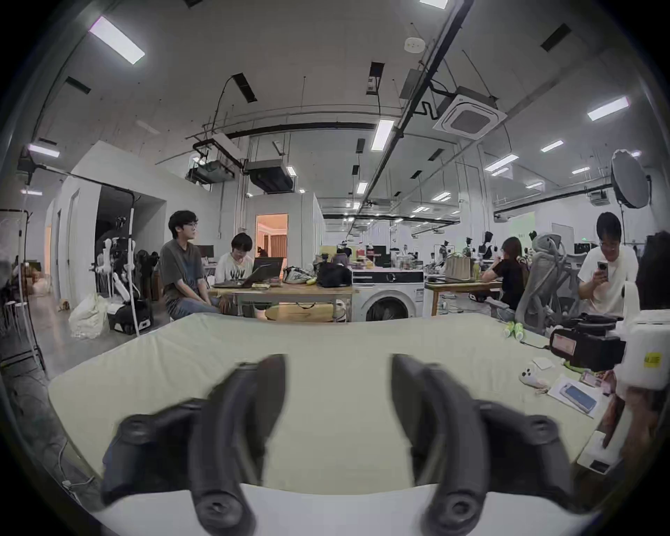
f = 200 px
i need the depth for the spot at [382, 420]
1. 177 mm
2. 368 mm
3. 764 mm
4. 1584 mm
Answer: 2.
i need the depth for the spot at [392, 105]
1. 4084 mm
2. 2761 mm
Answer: 1.
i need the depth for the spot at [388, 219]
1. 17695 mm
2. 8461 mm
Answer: 2.
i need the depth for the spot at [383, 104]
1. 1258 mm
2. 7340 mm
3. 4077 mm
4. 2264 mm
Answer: 3.
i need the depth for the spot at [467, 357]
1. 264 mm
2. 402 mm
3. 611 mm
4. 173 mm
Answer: 3.
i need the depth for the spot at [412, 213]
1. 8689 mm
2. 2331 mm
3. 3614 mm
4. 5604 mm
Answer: 1.
